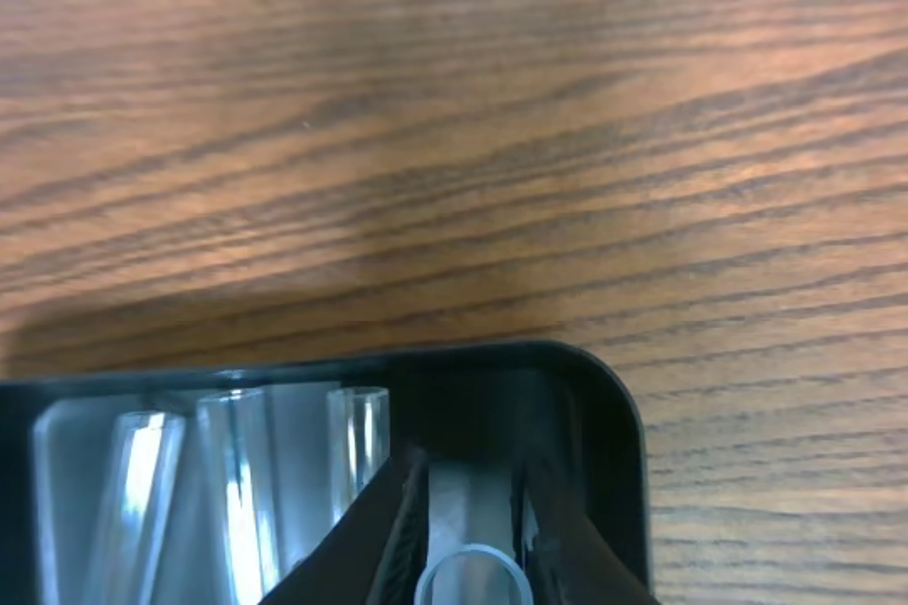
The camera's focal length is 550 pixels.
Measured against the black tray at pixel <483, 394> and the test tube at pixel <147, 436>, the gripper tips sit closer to the black tray.
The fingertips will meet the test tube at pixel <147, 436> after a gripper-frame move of 9.7 cm left, 3.7 cm down and 5.0 cm forward.
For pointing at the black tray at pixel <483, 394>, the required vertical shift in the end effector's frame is down.
